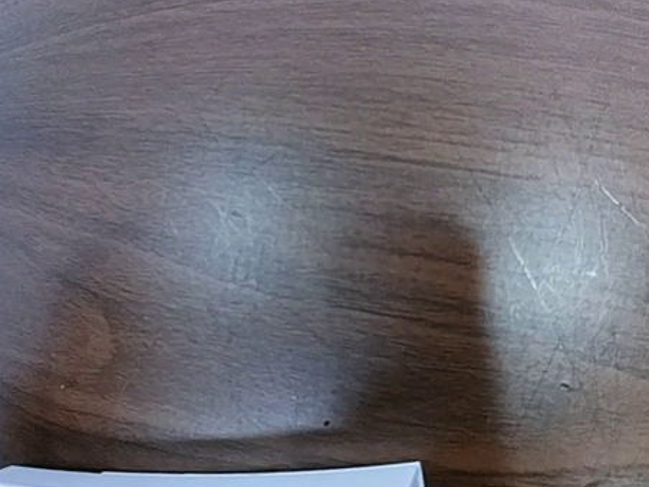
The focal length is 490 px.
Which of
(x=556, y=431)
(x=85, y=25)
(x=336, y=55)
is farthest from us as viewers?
(x=85, y=25)

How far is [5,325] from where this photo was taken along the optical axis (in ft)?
0.510

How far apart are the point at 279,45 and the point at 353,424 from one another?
3.98 inches

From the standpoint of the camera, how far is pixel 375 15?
0.390 feet

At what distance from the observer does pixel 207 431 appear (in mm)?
125

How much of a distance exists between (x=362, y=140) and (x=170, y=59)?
68 millimetres

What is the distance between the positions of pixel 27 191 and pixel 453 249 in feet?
0.481

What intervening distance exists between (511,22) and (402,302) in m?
0.075

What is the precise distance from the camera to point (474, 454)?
103mm

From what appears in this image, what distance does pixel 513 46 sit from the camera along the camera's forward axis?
0.107 metres

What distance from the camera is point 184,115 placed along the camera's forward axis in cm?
13.4

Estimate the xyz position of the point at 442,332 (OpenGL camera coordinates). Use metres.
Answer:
(0.027, -0.020, -0.107)

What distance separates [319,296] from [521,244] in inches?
1.94

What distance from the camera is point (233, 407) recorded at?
12.3 centimetres

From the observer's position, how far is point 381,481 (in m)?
0.096

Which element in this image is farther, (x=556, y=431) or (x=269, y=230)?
(x=269, y=230)

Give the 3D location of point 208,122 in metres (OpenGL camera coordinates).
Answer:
(-0.032, 0.034, -0.131)

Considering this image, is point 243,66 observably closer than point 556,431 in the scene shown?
No

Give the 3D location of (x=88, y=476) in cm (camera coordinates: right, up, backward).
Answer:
(-7.4, -7.0, -12.6)

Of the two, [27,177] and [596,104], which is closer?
[596,104]

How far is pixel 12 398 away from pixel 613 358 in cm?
19.7

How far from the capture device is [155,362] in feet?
0.430

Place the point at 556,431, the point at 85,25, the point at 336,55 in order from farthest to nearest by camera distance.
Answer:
the point at 85,25 > the point at 336,55 > the point at 556,431
